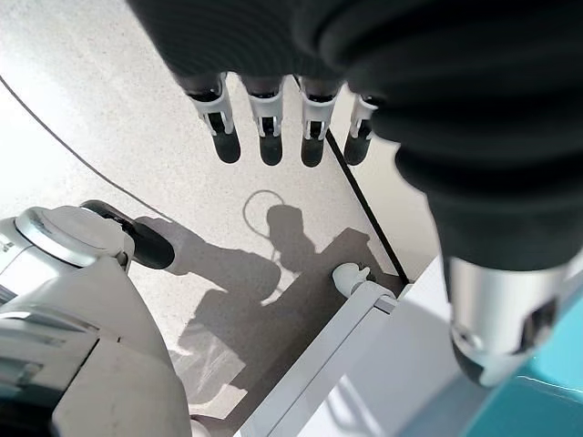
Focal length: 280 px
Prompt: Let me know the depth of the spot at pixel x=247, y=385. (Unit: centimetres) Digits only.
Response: 77.5

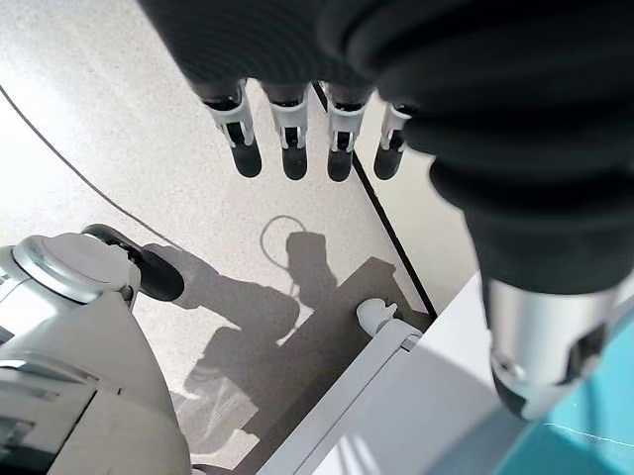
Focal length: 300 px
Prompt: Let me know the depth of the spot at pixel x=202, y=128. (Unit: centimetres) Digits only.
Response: 62.5

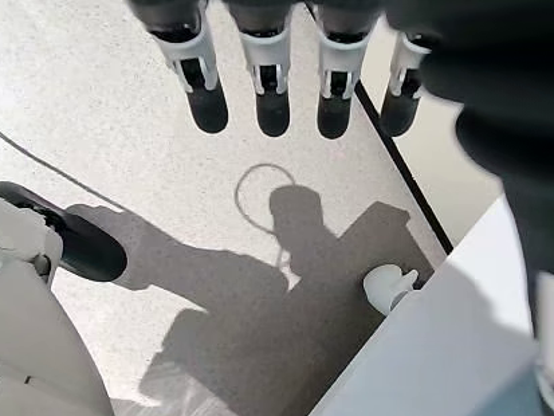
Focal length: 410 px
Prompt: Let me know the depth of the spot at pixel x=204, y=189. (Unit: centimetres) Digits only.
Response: 69.8

